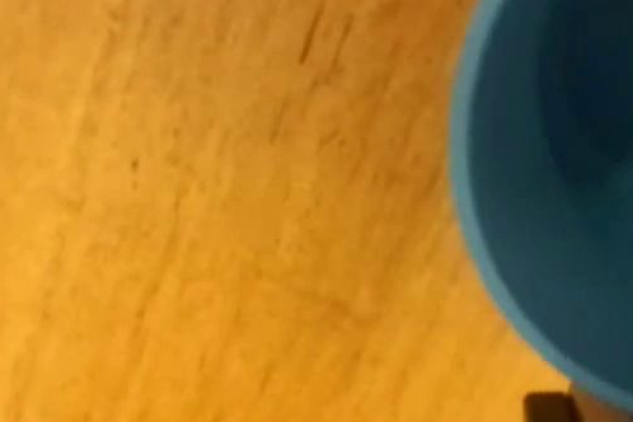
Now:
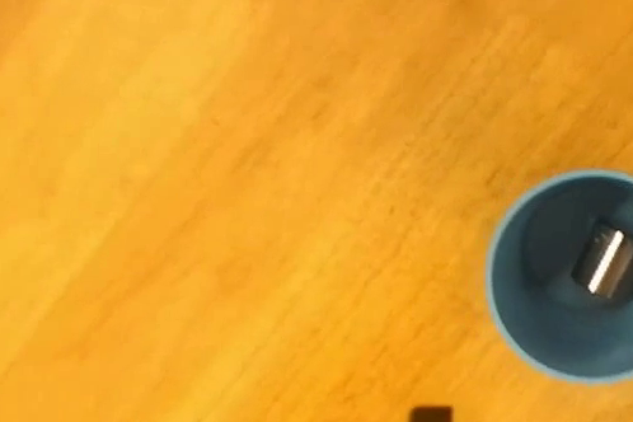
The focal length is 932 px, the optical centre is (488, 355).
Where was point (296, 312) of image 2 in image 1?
[37, 393]
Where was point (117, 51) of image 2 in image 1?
out of view
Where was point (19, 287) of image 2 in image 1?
out of view
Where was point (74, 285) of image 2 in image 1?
out of view
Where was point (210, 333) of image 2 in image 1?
out of view
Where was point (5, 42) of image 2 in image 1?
out of view
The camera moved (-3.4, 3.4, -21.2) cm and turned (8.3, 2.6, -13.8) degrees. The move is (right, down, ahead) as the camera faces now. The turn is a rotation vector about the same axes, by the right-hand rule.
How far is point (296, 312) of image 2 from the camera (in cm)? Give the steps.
Match in image 1: (37, 393)
Lens distortion: small
Without the rotation = (37, 393) rotated by (-8.3, -2.6, 13.8) degrees = (-32, 413)
Disparity in x = -32 − 296 = -328 px
Pixels from centre = -32 − 488 = -520 px
Depth = (focal length × move right − pixels from centre × move ahead) ÷ disparity = (932 × (-3.4) − (-520) × (-21.2)) ÷ (-328) = (-3168.8 − 11024) ÷ (-328) = -14192.8 ÷ (-328) = 43.3 cm
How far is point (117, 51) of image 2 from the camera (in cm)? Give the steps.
Match in image 1: out of view, so can't triangulate
Depth ≈ 40.7 cm
